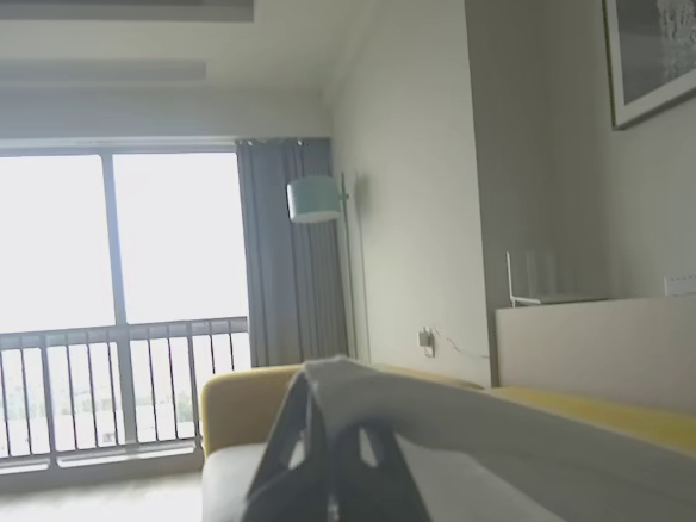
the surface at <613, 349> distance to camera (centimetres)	135.6
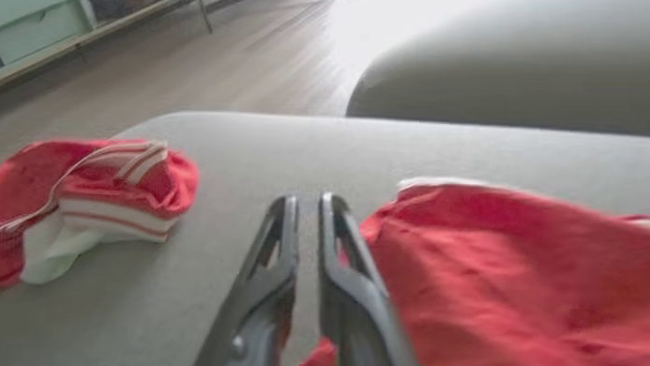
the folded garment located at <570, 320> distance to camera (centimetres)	16.5
